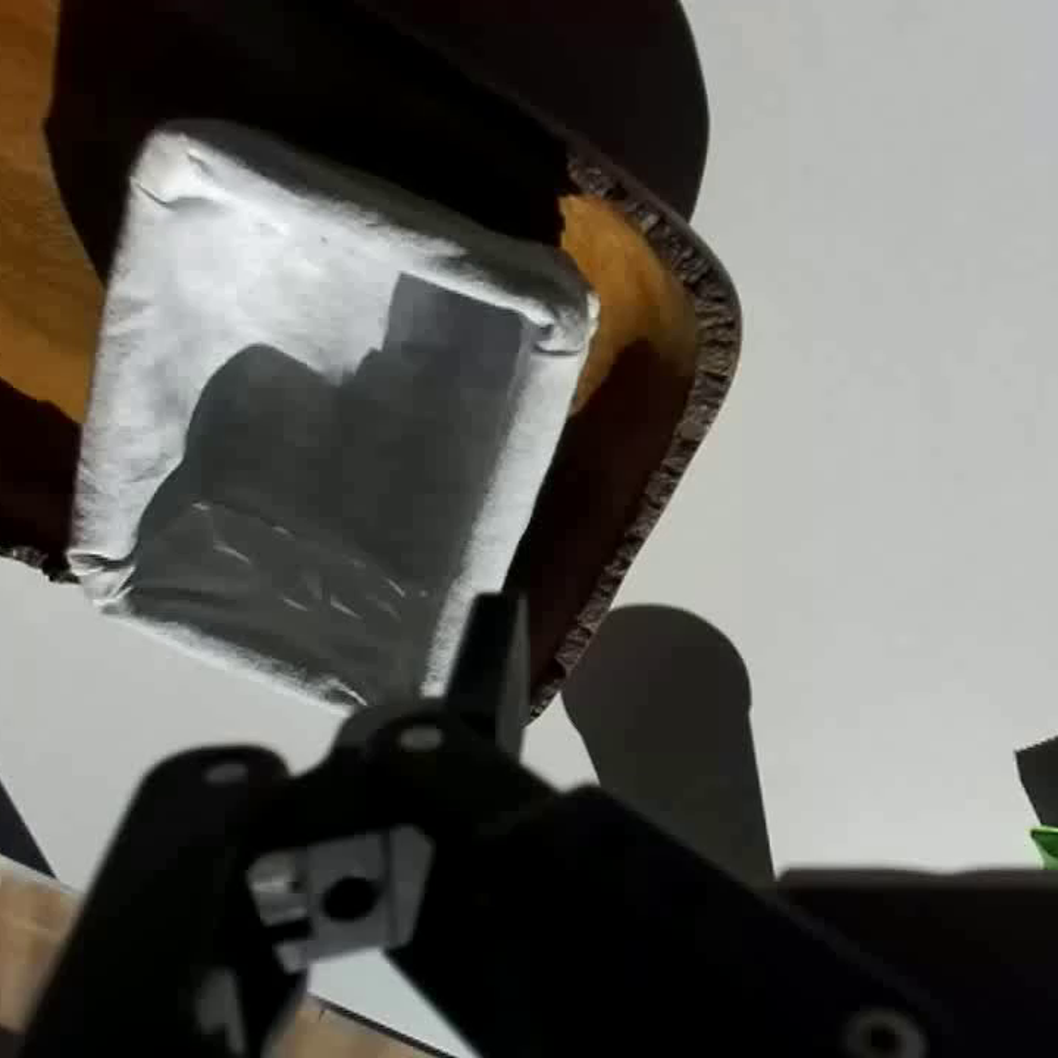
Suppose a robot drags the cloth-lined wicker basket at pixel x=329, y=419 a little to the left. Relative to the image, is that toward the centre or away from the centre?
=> away from the centre
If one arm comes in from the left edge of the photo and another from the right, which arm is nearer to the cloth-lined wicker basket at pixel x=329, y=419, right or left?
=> left
